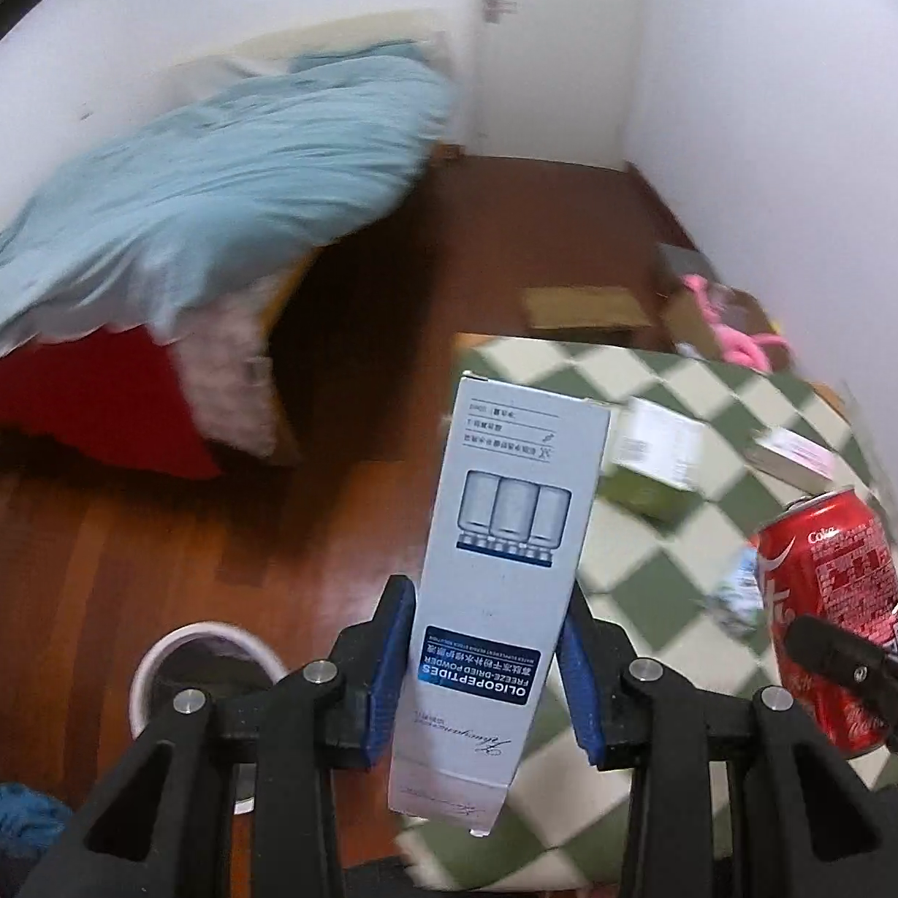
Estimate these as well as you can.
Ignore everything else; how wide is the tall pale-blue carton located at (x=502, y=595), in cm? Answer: ~3.4 centimetres
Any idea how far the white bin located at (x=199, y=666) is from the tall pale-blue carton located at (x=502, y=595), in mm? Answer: ~640 millimetres
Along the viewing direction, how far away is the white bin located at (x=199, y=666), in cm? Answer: ~51.1 centimetres
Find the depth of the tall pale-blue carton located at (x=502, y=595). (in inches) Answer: ~3.8 inches
